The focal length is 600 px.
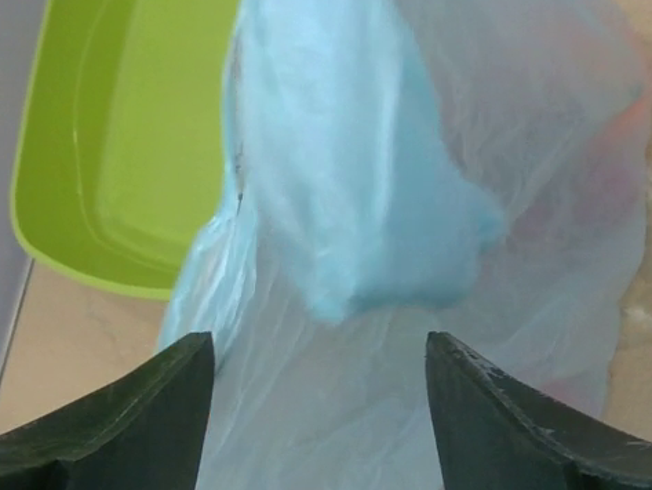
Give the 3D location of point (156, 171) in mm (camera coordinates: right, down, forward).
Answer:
(-154, -66, 542)

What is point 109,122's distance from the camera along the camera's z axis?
574 millimetres

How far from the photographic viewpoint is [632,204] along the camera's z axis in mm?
318

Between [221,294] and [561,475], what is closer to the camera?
[561,475]

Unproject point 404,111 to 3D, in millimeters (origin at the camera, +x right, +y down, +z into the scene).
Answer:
(19, -32, 143)

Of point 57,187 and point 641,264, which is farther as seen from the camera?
point 57,187

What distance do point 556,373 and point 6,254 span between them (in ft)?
2.005

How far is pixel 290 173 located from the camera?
150 millimetres

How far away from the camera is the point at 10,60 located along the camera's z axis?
0.616 m

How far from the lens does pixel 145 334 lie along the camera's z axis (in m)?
0.531

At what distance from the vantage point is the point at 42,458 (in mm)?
66

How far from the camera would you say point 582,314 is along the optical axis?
0.992 feet

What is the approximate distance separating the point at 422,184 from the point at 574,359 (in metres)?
0.199

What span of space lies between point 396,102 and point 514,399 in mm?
74

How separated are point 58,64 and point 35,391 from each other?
326 mm

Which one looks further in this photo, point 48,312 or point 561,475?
point 48,312

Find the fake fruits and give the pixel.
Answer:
(629,112)

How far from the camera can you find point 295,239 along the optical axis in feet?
0.499
